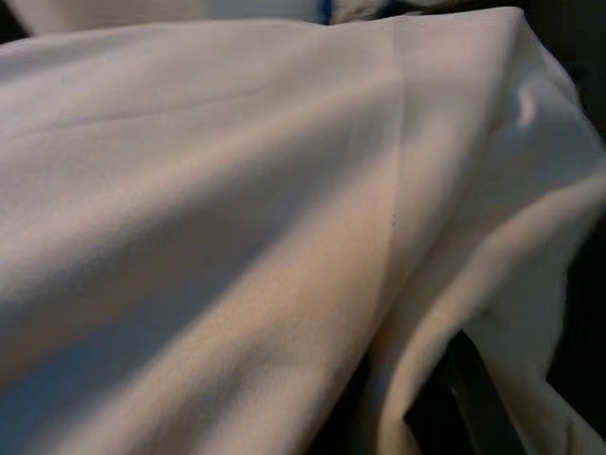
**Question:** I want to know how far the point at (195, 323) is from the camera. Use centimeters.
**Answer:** I'd say 6.9 centimeters.

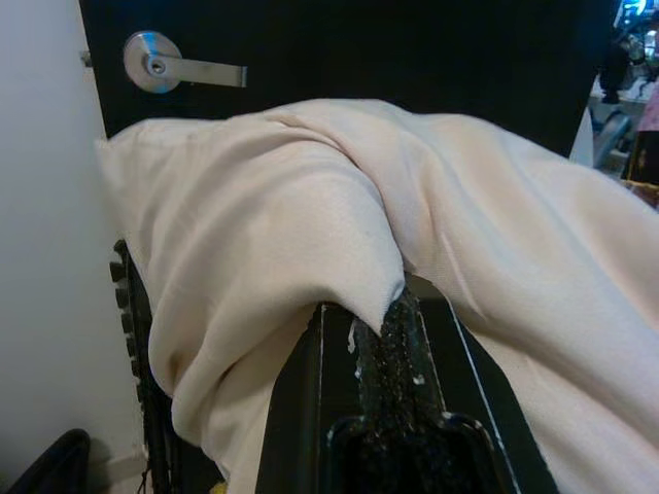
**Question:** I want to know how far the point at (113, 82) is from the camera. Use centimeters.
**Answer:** I'd say 50.5 centimeters.

